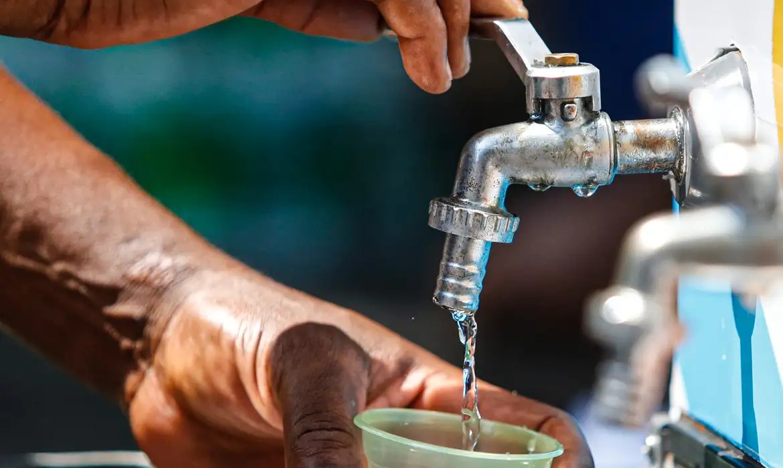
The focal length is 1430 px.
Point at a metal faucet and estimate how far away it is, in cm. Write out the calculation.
Pixel: (539, 156)
Opposite edges: (433, 301), (598, 71)
Size in pixels = sqrt((598 - 433)^2 + (301 - 71)^2) = 283 px
True size ≈ 9.9 cm
Depth = focal length * true size / size in pixels = 1430 * 9.9 / 283 = 50.0 cm
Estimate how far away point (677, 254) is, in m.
0.409
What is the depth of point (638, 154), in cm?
50.0
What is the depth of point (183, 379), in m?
0.672
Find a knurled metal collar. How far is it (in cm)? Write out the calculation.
Pixel: (472, 220)
Opposite edges: (429, 211), (516, 230)
Size in pixels = sqrt((516 - 429)^2 + (230 - 211)^2) = 89 px
True size ≈ 3.1 cm
Depth = focal length * true size / size in pixels = 1430 * 3.1 / 89 = 49.8 cm
